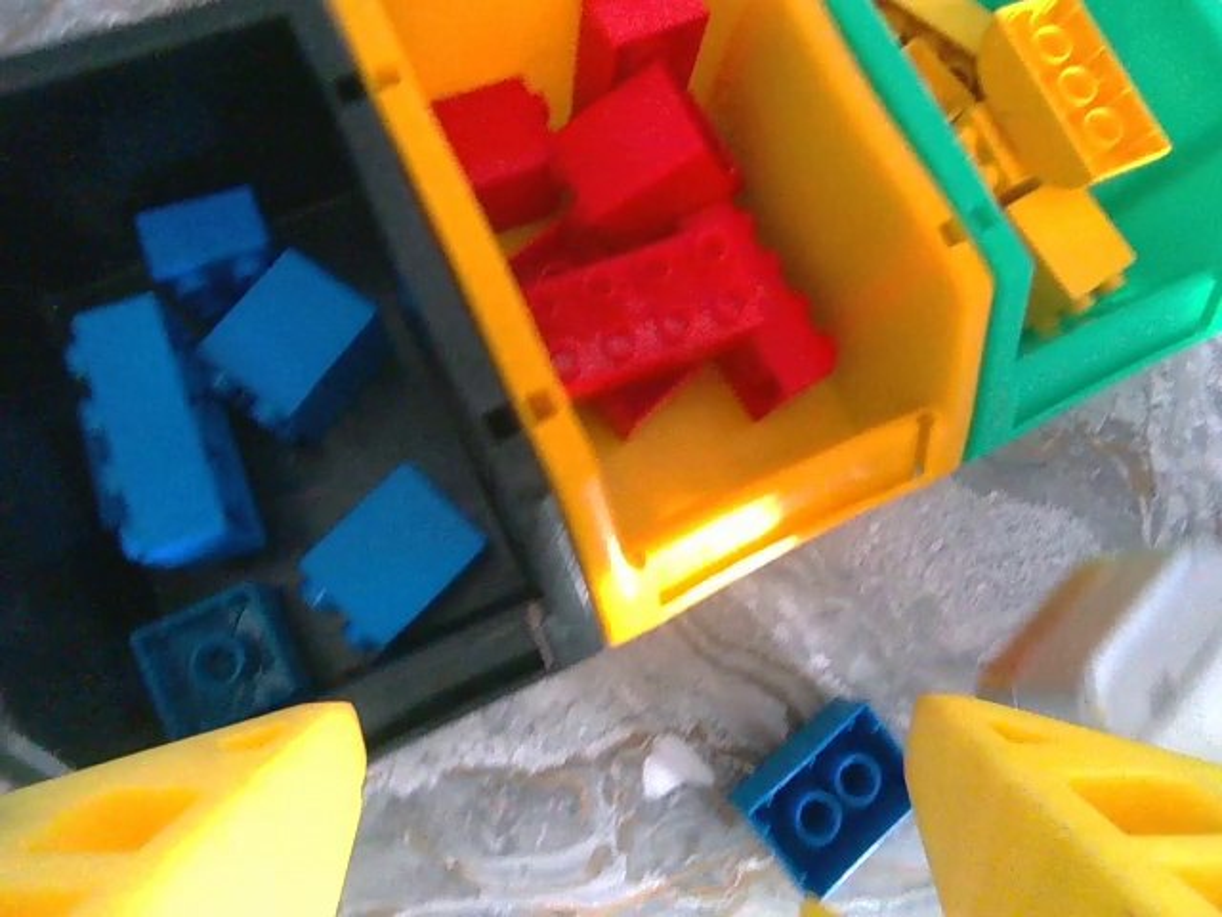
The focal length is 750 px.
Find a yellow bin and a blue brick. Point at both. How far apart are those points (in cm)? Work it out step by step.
Yellow bin: pixel (898, 396), depth ~ 22.5 cm
Blue brick: pixel (825, 801), depth ~ 21.1 cm
Gap in the image plane ~ 11.8 cm
Depth gap = 22.5 - 21.1 = 1.4 cm
Distance = sqrt(gap in the image plane**2 + depth gap**2) = sqrt(11.8**2 + 1.4**2) = 11.9 cm
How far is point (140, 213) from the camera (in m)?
0.214
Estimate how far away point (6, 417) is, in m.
0.180
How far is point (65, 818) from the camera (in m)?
0.066
